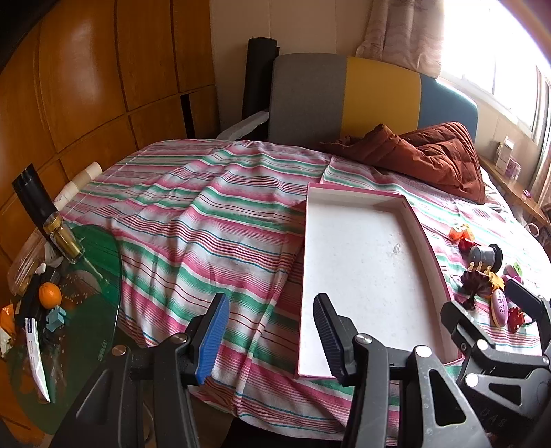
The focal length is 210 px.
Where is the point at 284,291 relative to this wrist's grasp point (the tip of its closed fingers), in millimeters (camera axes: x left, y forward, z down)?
(-16, 111, 25)

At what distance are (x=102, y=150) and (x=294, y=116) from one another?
36.32 inches

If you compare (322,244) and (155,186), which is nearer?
(322,244)

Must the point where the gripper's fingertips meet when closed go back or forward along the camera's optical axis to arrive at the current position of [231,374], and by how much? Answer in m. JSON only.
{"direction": "forward", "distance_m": 0.047}

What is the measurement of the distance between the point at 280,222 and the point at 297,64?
98.2 cm

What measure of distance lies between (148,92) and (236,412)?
1.197 metres

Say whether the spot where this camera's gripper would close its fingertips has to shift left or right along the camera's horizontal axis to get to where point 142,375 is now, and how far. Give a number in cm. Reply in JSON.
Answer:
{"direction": "left", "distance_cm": 5.0}

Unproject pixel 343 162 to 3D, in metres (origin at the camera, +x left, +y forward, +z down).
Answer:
(-0.180, 0.481, -0.194)

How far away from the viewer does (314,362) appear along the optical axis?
0.182 m

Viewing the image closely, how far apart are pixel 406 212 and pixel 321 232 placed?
0.555ft

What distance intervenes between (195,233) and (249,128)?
2.321ft

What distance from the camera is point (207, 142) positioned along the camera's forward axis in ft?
2.047

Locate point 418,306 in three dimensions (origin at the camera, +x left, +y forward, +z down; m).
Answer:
(-0.187, 0.212, 0.084)

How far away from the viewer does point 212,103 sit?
121.0cm

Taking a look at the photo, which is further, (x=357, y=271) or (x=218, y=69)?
(x=218, y=69)

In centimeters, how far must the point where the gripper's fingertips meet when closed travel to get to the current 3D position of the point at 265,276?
12.9

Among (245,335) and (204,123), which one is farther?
(204,123)

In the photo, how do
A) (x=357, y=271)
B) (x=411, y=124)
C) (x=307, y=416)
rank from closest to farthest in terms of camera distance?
(x=307, y=416) → (x=357, y=271) → (x=411, y=124)

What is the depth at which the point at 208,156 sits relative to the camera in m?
0.501

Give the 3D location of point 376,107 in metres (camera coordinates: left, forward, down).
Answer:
(-0.496, 0.763, -0.628)

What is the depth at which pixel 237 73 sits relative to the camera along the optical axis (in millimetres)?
1086

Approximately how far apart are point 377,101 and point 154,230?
103.3cm

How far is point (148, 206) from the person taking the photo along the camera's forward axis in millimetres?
387

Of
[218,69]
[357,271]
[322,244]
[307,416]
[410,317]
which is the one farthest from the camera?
[218,69]

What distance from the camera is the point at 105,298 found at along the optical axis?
0.235 m

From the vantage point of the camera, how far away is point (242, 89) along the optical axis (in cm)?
115.3

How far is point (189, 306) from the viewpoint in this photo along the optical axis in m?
0.230
